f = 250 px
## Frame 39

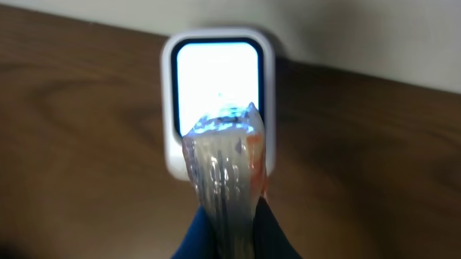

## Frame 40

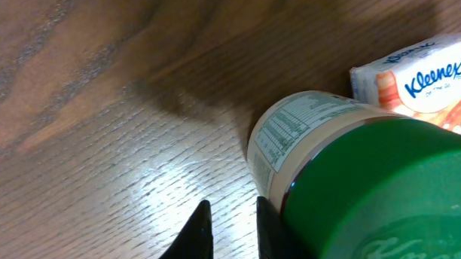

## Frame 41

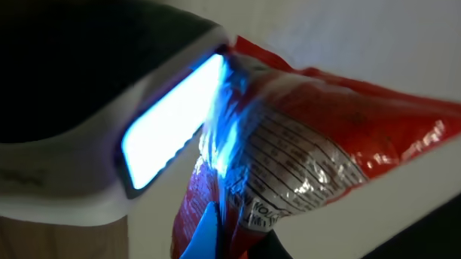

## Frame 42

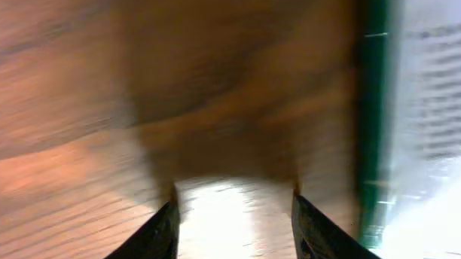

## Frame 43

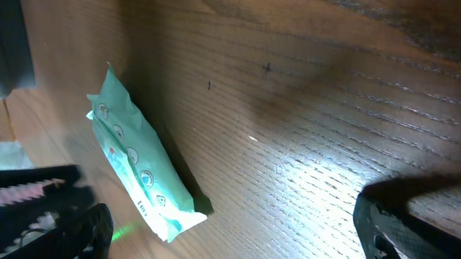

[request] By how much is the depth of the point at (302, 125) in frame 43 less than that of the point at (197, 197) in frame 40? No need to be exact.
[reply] 4 centimetres
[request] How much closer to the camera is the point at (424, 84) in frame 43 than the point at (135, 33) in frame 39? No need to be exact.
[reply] 22 centimetres
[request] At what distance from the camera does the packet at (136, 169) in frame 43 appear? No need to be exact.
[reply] About 16 centimetres
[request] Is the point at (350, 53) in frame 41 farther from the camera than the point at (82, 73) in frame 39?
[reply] No
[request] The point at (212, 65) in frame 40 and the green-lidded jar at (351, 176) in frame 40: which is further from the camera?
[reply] The point at (212, 65) in frame 40
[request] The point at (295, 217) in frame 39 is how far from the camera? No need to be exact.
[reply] About 25 centimetres
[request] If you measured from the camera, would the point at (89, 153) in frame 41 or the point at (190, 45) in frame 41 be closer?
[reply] The point at (89, 153) in frame 41
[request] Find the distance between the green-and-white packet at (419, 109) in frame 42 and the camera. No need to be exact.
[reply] About 8 centimetres
